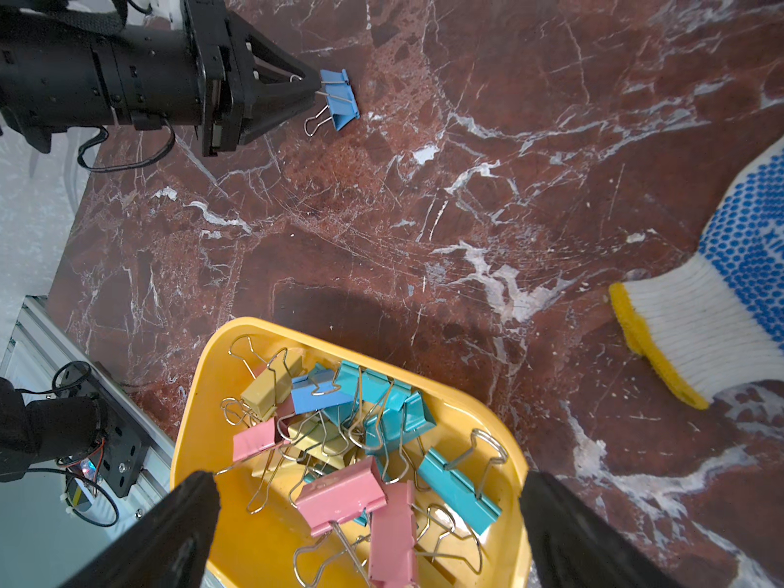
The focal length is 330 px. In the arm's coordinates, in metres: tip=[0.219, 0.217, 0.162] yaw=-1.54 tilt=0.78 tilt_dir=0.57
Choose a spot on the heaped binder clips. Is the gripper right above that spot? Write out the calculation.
Heaped binder clips: pixel (351, 448)
Spot straight below the gripper: (468, 413)
Offset right in the image ≈ -0.082 m
Offset up in the image ≈ -0.025 m
Image right, in the arm's axes = (cos(yaw), sin(yaw)) = (cos(-1.54), sin(-1.54)) = (0.031, -1.000)
Image up, in the arm's axes = (-sin(yaw), cos(yaw)) = (1.000, 0.031)
Move = offset right × image right + offset up × image up = -0.082 × (0.031, -1.000) + (-0.025) × (1.000, 0.031) = (-0.028, 0.081) m
Target = tip + move = (0.219, 0.217) + (-0.028, 0.081) = (0.191, 0.298) m
Length of the move = √((-0.028)² + 0.081²) = 0.086 m
Lined up (within 0.02 m)? 0.086 ≥ 0.02, so no
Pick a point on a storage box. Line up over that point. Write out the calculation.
Storage box: pixel (187, 438)
Spot straight below the gripper: (468, 413)
Offset right in the image ≈ -0.208 m
Offset up in the image ≈ -0.025 m
Image right, in the arm's axes = (cos(yaw), sin(yaw)) = (cos(-1.54), sin(-1.54)) = (0.031, -1.000)
Image up, in the arm's axes = (-sin(yaw), cos(yaw)) = (1.000, 0.031)
Move = offset right × image right + offset up × image up = -0.208 × (0.031, -1.000) + (-0.025) × (1.000, 0.031) = (-0.031, 0.207) m
Target = tip + move = (0.219, 0.217) + (-0.031, 0.207) = (0.188, 0.424) m
Length of the move = √((-0.031)² + 0.207²) = 0.209 m
Lined up before the move (within 0.02 m)? 0.209 ≥ 0.02, so no
